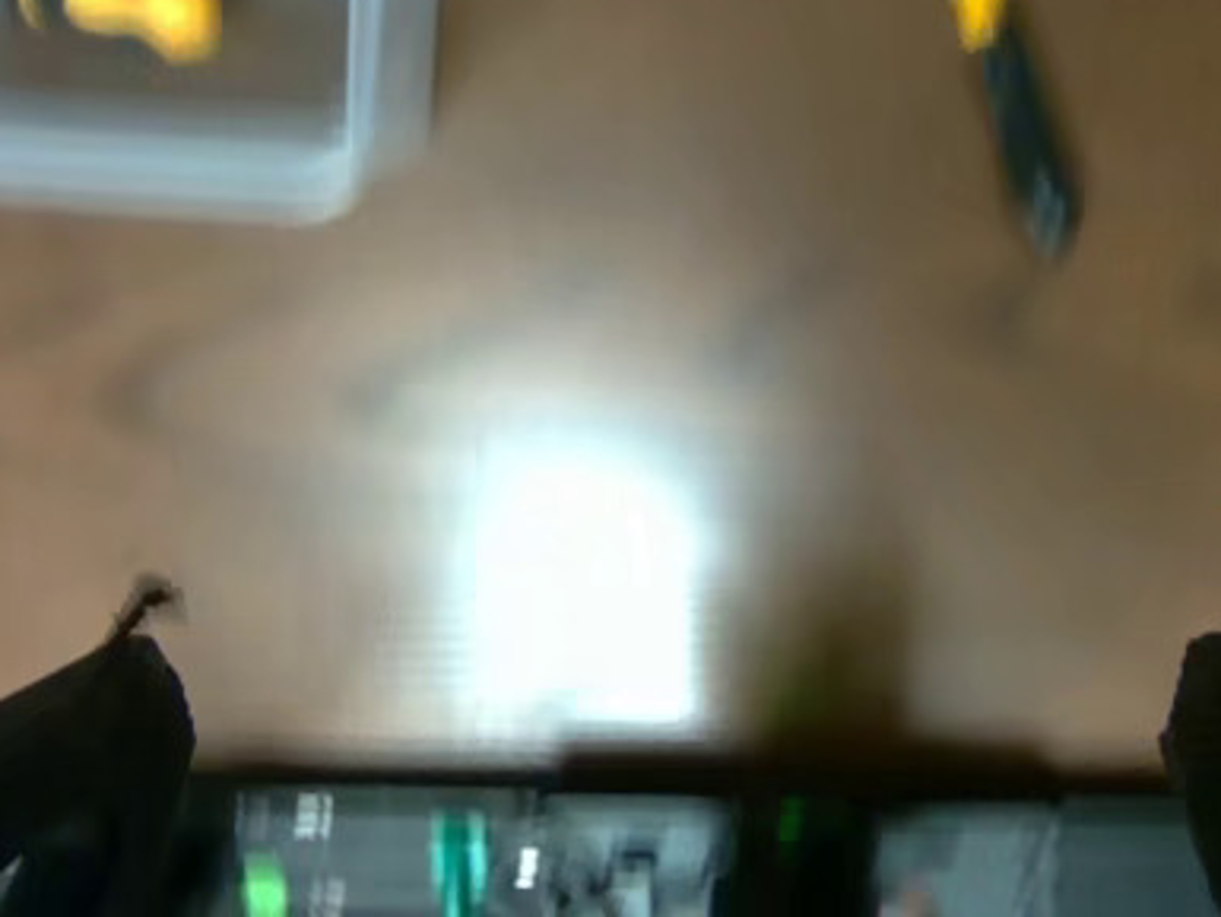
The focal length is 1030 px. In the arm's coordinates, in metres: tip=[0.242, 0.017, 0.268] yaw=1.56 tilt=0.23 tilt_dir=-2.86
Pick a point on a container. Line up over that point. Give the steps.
Container: at (42, 163)
Going straight down, the gripper lands at: (727, 279)
Error right in the image ≈ -0.255 m
Error up in the image ≈ 0.039 m
Image right, in the arm's axes = (cos(yaw), sin(yaw)) = (cos(1.56), sin(1.56)) = (0.011, 1.000)
Image up, in the arm's axes = (-sin(yaw), cos(yaw)) = (-1.000, 0.011)
Move = error right × image right + error up × image up = -0.255 × (0.011, 1.000) + 0.039 × (-1.000, 0.011) = (-0.042, -0.255) m
New position = tip + move = (0.242, 0.017) + (-0.042, -0.255) = (0.200, -0.238) m
Length of the move = √((-0.042)² + (-0.255)²) = 0.258 m
Already lined up (within 0.02 m)? 0.258 ≥ 0.02, so no
